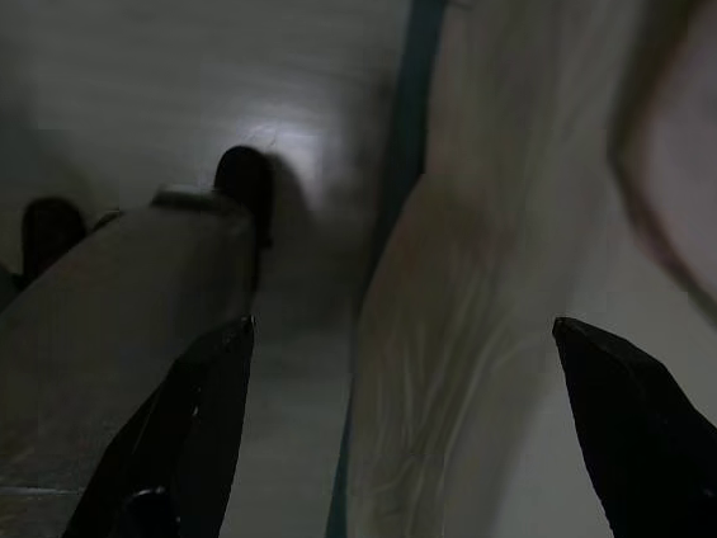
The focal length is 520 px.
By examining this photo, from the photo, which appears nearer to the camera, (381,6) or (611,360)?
(611,360)

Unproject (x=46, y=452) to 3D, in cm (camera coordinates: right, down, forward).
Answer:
(-7.1, 4.2, 11.8)

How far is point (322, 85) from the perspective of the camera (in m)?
0.57

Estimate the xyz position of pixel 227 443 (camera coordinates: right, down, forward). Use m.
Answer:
(-0.023, 0.031, 0.093)

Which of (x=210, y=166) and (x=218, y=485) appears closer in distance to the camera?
(x=218, y=485)

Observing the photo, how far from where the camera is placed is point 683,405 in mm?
79

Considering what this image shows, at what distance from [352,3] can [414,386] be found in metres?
0.44

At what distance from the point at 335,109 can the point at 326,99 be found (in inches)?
0.58

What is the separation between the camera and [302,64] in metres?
0.56

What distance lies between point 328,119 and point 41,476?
0.51m

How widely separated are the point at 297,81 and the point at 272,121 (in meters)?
0.05

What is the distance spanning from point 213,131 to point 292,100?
94 mm

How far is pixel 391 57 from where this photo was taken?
56.5 centimetres

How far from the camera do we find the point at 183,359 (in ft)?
0.29

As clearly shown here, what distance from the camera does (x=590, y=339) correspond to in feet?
0.32

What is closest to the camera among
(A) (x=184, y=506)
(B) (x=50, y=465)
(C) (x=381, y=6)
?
(A) (x=184, y=506)

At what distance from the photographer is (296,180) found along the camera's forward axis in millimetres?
593

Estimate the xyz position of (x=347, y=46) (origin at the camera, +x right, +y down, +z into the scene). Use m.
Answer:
(-0.012, -0.243, 0.556)

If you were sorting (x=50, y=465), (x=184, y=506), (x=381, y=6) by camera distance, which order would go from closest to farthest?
(x=184, y=506) < (x=50, y=465) < (x=381, y=6)

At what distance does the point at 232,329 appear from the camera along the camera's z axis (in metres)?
0.11

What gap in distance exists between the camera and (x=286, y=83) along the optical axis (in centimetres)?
56.6
